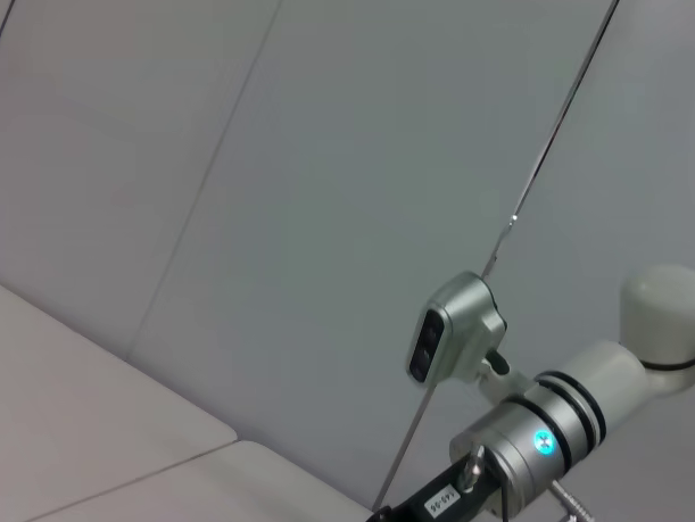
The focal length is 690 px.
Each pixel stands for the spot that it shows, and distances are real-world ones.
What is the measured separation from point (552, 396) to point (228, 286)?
453mm

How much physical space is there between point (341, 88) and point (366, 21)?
8.1cm

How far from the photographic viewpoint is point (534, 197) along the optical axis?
0.748m

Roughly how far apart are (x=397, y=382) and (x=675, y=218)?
1.103ft

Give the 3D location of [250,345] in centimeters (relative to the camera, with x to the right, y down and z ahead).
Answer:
(-11.6, 10.1, 83.0)

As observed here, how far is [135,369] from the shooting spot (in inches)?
34.19

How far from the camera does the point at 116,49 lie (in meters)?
0.898

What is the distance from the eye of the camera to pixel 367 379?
788mm

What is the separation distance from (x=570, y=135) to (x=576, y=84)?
5.5 cm

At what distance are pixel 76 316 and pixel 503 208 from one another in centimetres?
55.3

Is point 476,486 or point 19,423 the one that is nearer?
point 476,486

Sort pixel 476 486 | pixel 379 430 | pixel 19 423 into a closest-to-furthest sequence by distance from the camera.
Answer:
pixel 476 486 < pixel 19 423 < pixel 379 430

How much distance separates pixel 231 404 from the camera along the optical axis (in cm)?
83.4

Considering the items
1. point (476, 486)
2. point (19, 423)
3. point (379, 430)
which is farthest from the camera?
point (379, 430)

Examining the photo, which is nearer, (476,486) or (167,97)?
(476,486)

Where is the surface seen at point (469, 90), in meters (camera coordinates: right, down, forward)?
(0.135, -0.190, 0.772)

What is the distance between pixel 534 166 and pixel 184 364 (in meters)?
0.473

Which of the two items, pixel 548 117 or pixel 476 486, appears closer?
pixel 476 486

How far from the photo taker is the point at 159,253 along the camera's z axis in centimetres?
87.0

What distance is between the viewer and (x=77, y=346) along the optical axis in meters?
0.854

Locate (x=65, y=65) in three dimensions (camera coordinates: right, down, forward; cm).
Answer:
(-37.0, -25.7, 91.7)

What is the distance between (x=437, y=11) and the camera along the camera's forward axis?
78.6cm

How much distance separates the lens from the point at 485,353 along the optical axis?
1.857 ft
